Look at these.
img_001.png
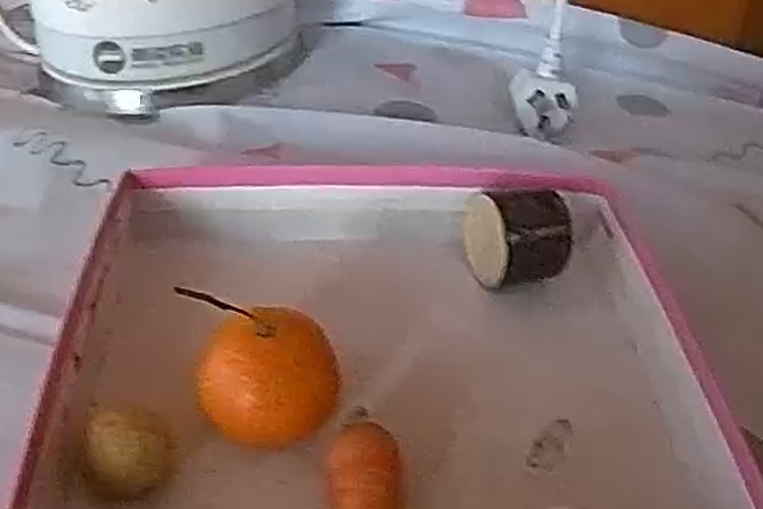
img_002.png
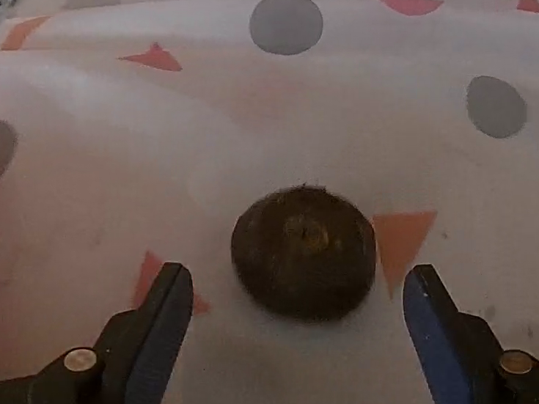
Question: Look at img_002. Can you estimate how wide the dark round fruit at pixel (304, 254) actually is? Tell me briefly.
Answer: The dark round fruit at pixel (304, 254) measures 0.042 metres across.

